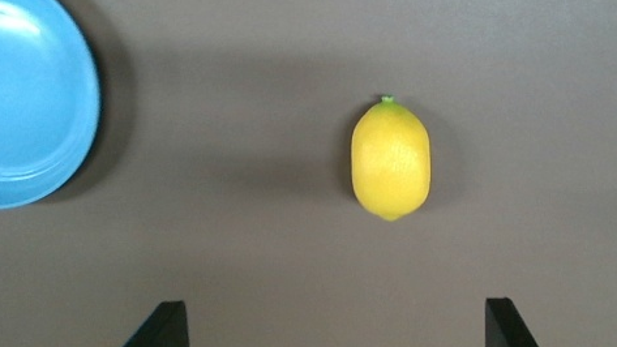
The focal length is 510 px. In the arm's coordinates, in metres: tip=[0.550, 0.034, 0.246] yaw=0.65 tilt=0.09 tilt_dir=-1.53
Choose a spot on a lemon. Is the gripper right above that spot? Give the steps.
Lemon: pixel (389, 145)
Where the gripper would land: (367, 154)
Error right in the image ≈ 0.016 m
Error up in the image ≈ 0.006 m
Image right, in the arm's axes = (cos(yaw), sin(yaw)) = (cos(0.65), sin(0.65)) = (0.796, 0.605)
Image up, in the arm's axes = (-sin(yaw), cos(yaw)) = (-0.605, 0.796)
Move = error right * image right + error up * image up = 0.016 * (0.796, 0.605) + 0.006 * (-0.605, 0.796) = (0.009, 0.014) m
Goal = tip + move = (0.550, 0.034) + (0.009, 0.014) = (0.559, 0.048) m
Length of the move = sqrt(0.009^2 + 0.014^2) = 0.017 m
Lined up (within 0.02 m)? 0.017 < 0.02, so yes
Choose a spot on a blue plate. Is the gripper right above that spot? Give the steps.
Blue plate: pixel (24, 77)
Where the gripper would land: (367, 154)
Error right in the image ≈ -0.277 m
Error up in the image ≈ 0.051 m
Image right, in the arm's axes = (cos(yaw), sin(yaw)) = (cos(0.65), sin(0.65)) = (0.796, 0.605)
Image up, in the arm's axes = (-sin(yaw), cos(yaw)) = (-0.605, 0.796)
Move = error right * image right + error up * image up = -0.277 * (0.796, 0.605) + 0.051 * (-0.605, 0.796) = (-0.251, -0.127) m
Goal = tip + move = (0.550, 0.034) + (-0.251, -0.127) = (0.299, -0.093) m
Length of the move = sqrt((-0.251)^2 + (-0.127)^2) = 0.281 m
Lined up (within 0.02 m)? 0.281 >= 0.02, so no
